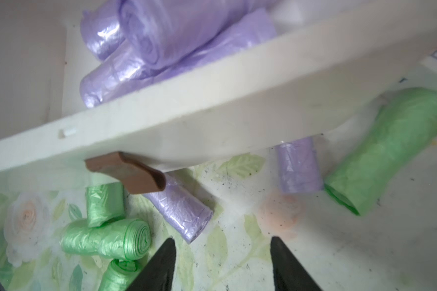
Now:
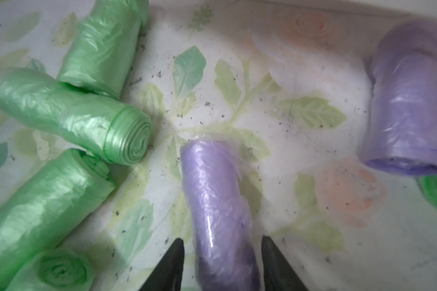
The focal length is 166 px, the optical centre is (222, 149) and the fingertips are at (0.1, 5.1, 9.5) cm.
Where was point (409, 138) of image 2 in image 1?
[292, 177]
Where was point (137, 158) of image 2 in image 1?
[146, 249]
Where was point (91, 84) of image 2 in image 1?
[105, 220]
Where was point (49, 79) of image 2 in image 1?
[84, 227]
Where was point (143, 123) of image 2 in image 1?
[141, 229]
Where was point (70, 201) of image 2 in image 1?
out of view
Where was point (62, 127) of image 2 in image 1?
[101, 254]
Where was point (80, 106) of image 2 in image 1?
[105, 239]
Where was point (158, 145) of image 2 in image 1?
[157, 232]
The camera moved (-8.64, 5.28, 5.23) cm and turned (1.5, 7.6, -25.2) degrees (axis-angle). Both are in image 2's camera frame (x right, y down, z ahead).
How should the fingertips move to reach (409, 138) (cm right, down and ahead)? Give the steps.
Same point in image 1: (292, 177)
Lens distortion: small
With the camera's turn undone = (292, 177) rotated by (-1.5, -7.6, 25.2) degrees = (250, 202)
Parallax in x = 250 - 409 = -159 px
Pixels from centre = 250 - 222 = 28 px
Depth = (focal length * move right - pixels from centre * move ahead) / parallax = (166 * (-8.64) - 28 * 5.23) / (-159) = (-1434.24 - 146.44) / (-159) = -1580.68 / (-159) = 9.9 cm
Right of the camera = (x - centre x) * depth / focal length = (409 - 222) * 9.9 / 166 = 11.2 cm
Down from the camera = (y - centre y) * depth / focal length = (138 - 149) * 9.9 / 166 = -0.7 cm
From the fingertips = (right, down, depth) - fingertips = (11.2, -0.7, 9.9) - (0.1, 5.1, 9.5) = (11.1, -5.8, 0.4) cm
Between the fingers? no
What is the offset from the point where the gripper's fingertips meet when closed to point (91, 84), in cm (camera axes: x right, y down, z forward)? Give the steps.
Same point in image 1: (105, 220)
Lens distortion: small, but non-square pixels can throw off triangulation
Depth ~ 11.7 cm
Right of the camera ~ -9.3 cm
Down from the camera ~ -4.3 cm
From the fingertips = (right, down, depth) - fingertips = (-9.3, -4.3, 11.7) - (0.1, 5.1, 9.5) = (-9.4, -9.4, 2.2) cm
Between the fingers? no
